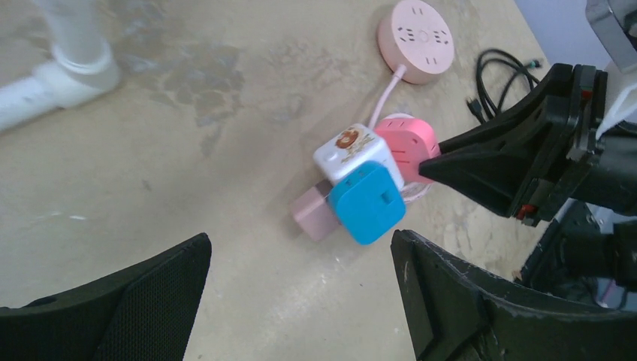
If the photo were read like a map with north at the top, which of the white cube socket or the pink plug adapter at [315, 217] would be further north?
the white cube socket
If a left-to-right scan line sweeps across the photo, does it pass the gripper after or before the blue plug?
before
Trimming the image from the bottom edge upward, which of the pink plug adapter or the white cube socket stays visible longer?
the white cube socket
